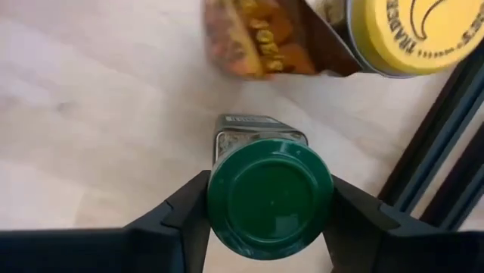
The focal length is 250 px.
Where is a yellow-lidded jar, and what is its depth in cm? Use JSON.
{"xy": [412, 34], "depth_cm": 8.1}
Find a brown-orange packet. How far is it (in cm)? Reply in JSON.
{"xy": [253, 34], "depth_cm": 9.1}
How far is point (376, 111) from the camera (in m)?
0.204
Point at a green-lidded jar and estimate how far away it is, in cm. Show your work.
Location: (270, 195)
Endpoints: (207, 181), (332, 197)
Span in pixels = √((332 - 207)² + (197 - 181)²) = 126 px
True span ≈ 4.3 cm
Distance = focal length · true span / span in pixels = 250 · 4.3 / 126 = 8.5 cm
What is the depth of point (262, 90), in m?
0.190
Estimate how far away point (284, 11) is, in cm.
7.8
